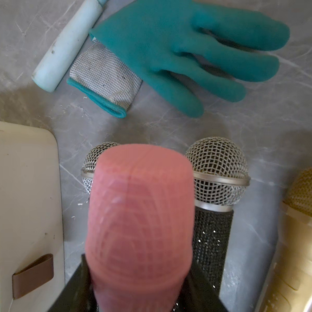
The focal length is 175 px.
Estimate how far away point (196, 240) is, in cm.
13.0
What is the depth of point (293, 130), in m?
0.144
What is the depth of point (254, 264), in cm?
15.3
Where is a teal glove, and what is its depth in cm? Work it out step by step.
Location: (176, 53)
Opposite edges: (99, 42), (275, 73)
Size in pixels = √((275 − 99)² + (73 − 42)²) = 179 px
Physical size ≈ 14.9 cm
Depth = focal length × physical size / size in pixels = 175 × 14.9 / 179 = 14.6 cm
